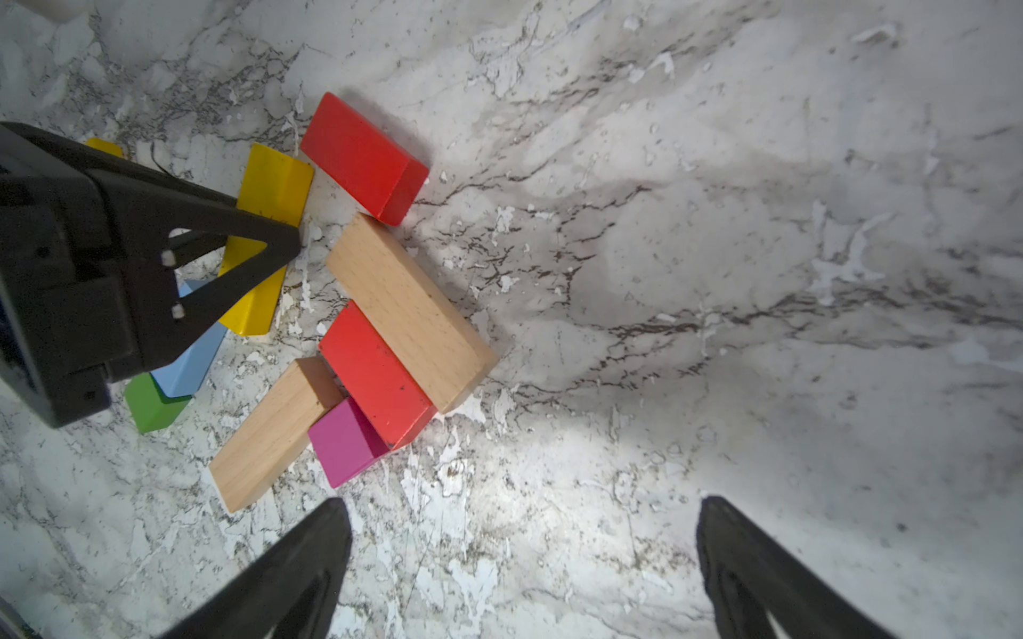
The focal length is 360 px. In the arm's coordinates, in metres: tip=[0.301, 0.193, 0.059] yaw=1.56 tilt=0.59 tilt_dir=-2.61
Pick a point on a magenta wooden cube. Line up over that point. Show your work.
Magenta wooden cube: at (349, 444)
Going straight down, the gripper lands at: (559, 456)
Gap right in the picture ≈ -0.095 m
Gap up in the picture ≈ -0.002 m
Picture right, in the arm's axes = (cos(yaw), sin(yaw)) = (cos(1.56), sin(1.56)) = (0.011, 1.000)
Picture up, in the arm's axes = (-sin(yaw), cos(yaw)) = (-1.000, 0.011)
Move = gap right * picture right + gap up * picture up = -0.095 * (0.011, 1.000) + (-0.002) * (-1.000, 0.011) = (0.001, -0.095) m
Goal = tip + move = (0.301, 0.193) + (0.001, -0.095) = (0.302, 0.098) m
Length of the move = sqrt(0.001^2 + (-0.095)^2) = 0.095 m
Already lined up (within 0.02 m)? 0.095 >= 0.02, so no
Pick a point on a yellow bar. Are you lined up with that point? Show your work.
Yellow bar: at (278, 178)
Going straight down, the gripper lands at: (559, 456)
Gap right in the picture ≈ -0.139 m
Gap up in the picture ≈ 0.118 m
Picture right, in the arm's axes = (cos(yaw), sin(yaw)) = (cos(1.56), sin(1.56)) = (0.011, 1.000)
Picture up, in the arm's axes = (-sin(yaw), cos(yaw)) = (-1.000, 0.011)
Move = gap right * picture right + gap up * picture up = -0.139 * (0.011, 1.000) + 0.118 * (-1.000, 0.011) = (-0.120, -0.138) m
Goal = tip + move = (0.301, 0.193) + (-0.120, -0.138) = (0.181, 0.055) m
Length of the move = sqrt((-0.120)^2 + (-0.138)^2) = 0.183 m
Lined up (within 0.02 m)? 0.183 >= 0.02, so no
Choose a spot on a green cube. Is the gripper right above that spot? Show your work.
Green cube: at (154, 409)
Going straight down, the gripper lands at: (559, 456)
Gap right in the picture ≈ -0.245 m
Gap up in the picture ≈ 0.002 m
Picture right, in the arm's axes = (cos(yaw), sin(yaw)) = (cos(1.56), sin(1.56)) = (0.011, 1.000)
Picture up, in the arm's axes = (-sin(yaw), cos(yaw)) = (-1.000, 0.011)
Move = gap right * picture right + gap up * picture up = -0.245 * (0.011, 1.000) + 0.002 * (-1.000, 0.011) = (-0.005, -0.245) m
Goal = tip + move = (0.301, 0.193) + (-0.005, -0.245) = (0.296, -0.052) m
Length of the move = sqrt((-0.005)^2 + (-0.245)^2) = 0.245 m
Lined up (within 0.02 m)? 0.245 >= 0.02, so no
